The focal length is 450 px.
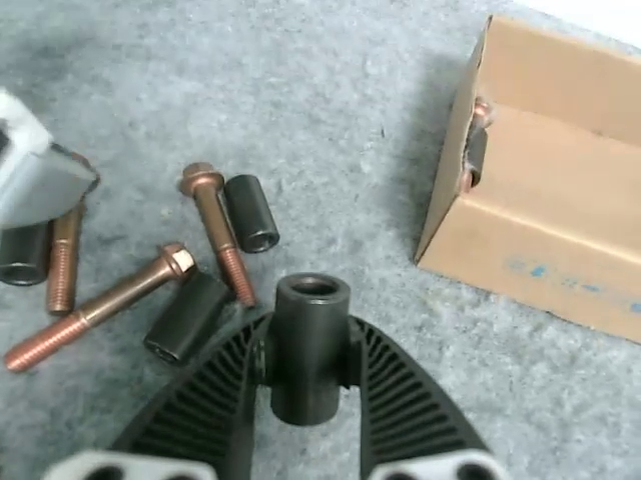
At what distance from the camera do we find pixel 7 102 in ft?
0.357

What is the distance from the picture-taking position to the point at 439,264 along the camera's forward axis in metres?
0.213

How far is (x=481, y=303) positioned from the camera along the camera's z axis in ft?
0.706

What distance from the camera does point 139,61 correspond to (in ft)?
0.887

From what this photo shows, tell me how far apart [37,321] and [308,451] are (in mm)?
117

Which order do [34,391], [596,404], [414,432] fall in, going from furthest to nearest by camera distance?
1. [596,404]
2. [34,391]
3. [414,432]

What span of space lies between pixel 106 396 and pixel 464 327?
0.491 feet

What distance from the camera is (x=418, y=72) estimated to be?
1.018 ft

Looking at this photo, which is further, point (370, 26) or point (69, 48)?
point (370, 26)

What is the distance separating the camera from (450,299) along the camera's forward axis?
214mm

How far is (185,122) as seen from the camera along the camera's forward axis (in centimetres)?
24.9

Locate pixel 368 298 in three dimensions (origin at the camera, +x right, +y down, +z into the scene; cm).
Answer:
(1.6, 2.7, 20.7)

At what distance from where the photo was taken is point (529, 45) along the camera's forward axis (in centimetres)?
26.8

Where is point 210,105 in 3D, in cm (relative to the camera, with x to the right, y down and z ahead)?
(-7.0, -7.8, 26.0)

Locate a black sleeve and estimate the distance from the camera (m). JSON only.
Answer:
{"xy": [313, 299], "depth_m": 0.114}

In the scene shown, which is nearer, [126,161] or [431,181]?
[126,161]

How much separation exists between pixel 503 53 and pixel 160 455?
28.2cm

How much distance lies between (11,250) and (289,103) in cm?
16.3
